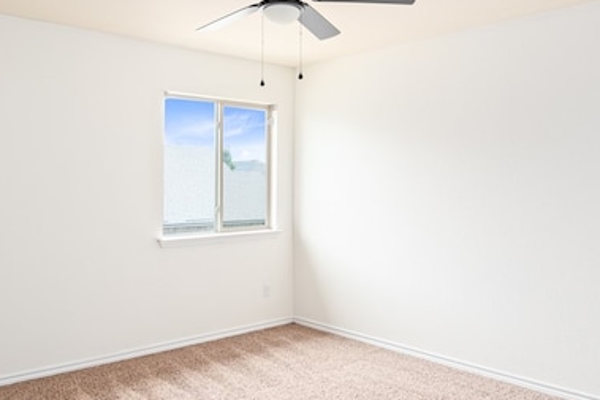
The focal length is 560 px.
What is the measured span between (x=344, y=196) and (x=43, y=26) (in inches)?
106

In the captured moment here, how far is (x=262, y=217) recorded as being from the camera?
5211 millimetres

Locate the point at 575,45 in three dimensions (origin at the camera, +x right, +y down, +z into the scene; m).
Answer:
(1.65, -0.94, 3.49)

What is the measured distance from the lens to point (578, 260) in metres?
3.57

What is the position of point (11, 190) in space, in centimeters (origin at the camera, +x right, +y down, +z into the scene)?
(-188, -6, 353)

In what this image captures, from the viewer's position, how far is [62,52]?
3.72m

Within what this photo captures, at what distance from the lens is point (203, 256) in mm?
4600

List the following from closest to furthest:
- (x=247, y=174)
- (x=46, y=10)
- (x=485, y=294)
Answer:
(x=46, y=10) < (x=485, y=294) < (x=247, y=174)

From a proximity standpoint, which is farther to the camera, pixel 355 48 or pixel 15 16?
pixel 355 48

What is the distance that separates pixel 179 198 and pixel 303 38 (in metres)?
1.61

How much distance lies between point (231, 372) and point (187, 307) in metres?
0.81

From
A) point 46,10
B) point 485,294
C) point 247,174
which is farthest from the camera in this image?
point 247,174

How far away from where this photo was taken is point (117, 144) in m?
4.05

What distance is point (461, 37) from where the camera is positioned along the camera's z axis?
4.03m

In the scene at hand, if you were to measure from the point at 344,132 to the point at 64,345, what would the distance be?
109 inches

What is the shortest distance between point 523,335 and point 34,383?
3184 mm

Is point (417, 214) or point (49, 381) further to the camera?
point (417, 214)

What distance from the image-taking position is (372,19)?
3.69 meters

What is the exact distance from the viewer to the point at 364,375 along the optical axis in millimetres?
3919

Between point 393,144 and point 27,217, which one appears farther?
point 393,144

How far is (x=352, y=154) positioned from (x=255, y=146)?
36.0 inches

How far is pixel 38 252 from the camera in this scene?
12.0 feet

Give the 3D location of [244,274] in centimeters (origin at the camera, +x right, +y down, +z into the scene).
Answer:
(-49, 65, 491)
